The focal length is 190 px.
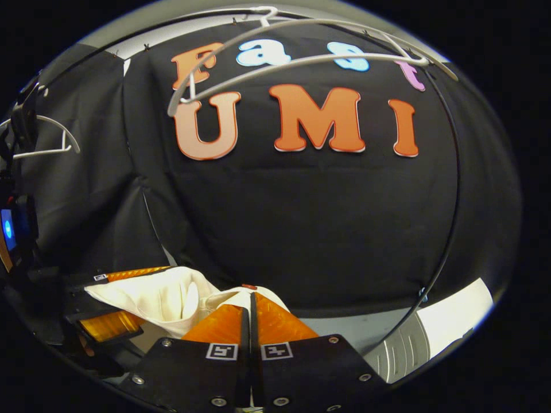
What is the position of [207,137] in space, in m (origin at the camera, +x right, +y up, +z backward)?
(-0.273, 0.332, -0.676)

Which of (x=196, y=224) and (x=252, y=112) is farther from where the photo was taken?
(x=196, y=224)

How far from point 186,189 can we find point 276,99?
599 millimetres

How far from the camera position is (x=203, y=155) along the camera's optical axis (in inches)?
27.49

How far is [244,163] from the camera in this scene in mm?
722

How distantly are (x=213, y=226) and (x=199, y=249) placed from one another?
19.8 centimetres

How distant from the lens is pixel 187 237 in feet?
2.81

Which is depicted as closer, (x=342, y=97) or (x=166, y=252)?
(x=342, y=97)

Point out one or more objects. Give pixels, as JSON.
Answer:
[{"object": "black rail", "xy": [458, 189]}, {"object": "bare white hanger", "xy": [303, 55]}]

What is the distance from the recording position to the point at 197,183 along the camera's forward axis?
0.75 m

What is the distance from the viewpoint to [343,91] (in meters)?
0.60

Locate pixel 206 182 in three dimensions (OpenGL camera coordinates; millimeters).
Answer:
(-295, 120, -749)

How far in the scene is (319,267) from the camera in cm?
89.1

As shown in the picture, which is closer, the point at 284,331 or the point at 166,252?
the point at 284,331

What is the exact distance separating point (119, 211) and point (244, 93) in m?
0.87

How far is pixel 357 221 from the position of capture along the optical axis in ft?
2.60

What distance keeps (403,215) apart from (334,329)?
0.82m

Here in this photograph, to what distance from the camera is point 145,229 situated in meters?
0.77
